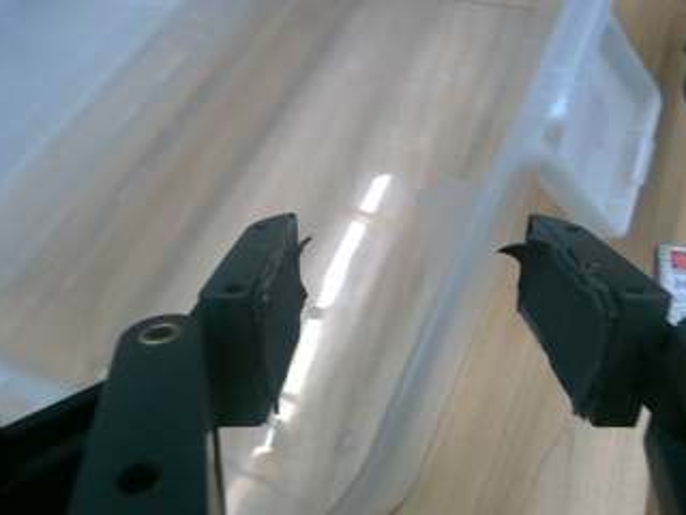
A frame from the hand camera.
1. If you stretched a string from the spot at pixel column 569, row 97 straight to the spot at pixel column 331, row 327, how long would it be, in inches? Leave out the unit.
5.3
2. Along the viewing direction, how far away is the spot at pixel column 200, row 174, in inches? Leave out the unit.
10.9
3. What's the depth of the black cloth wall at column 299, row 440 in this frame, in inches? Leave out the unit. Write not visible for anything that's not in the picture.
not visible
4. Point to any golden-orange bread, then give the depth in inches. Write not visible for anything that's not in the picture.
not visible
